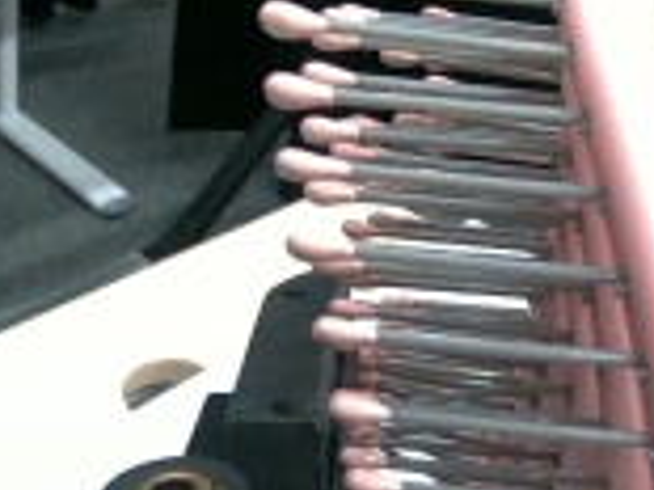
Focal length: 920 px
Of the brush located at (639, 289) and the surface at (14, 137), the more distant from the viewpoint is the surface at (14, 137).
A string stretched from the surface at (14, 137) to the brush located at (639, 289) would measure six feet.
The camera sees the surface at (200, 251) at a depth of two feet.
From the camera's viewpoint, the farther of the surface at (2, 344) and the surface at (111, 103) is the surface at (111, 103).
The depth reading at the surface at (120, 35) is seven feet.
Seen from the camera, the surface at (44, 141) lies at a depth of six feet.
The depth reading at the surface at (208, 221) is five feet.
